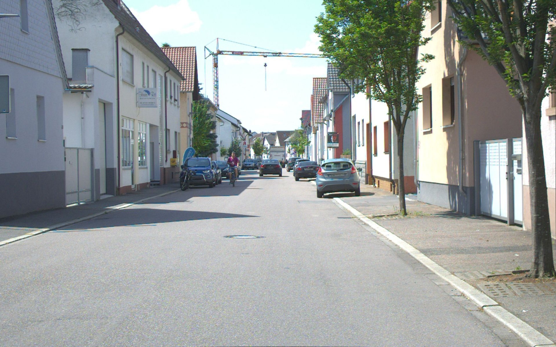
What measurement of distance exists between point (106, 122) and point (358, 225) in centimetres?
1561

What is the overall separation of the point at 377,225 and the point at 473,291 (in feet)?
36.9

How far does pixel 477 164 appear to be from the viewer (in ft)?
77.2

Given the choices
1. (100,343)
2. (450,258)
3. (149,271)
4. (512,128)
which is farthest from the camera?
(512,128)

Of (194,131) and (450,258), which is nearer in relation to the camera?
(450,258)

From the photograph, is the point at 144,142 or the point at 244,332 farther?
the point at 144,142

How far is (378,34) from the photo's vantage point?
75.0 feet

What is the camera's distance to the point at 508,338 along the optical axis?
27.3 ft

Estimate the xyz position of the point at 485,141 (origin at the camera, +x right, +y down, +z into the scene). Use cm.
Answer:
(494, -66, 2342)

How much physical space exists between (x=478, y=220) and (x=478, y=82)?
3364mm

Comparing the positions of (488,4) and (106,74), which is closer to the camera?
(488,4)

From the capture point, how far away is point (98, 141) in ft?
116

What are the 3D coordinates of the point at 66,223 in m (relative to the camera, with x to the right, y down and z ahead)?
(-4.97, 1.26, 23.48)

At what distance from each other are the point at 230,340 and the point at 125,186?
107 feet

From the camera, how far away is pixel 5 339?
27.2 feet

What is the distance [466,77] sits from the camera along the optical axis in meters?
24.6

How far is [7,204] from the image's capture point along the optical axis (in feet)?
79.9

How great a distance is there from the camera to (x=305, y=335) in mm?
8366

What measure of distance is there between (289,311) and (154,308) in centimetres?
135

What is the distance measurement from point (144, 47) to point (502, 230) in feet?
97.4

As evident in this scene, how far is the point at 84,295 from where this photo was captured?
10900mm

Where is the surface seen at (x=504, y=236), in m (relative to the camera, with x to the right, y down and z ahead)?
(4.13, 1.20, 17.92)

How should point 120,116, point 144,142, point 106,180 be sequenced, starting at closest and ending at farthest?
point 106,180, point 120,116, point 144,142
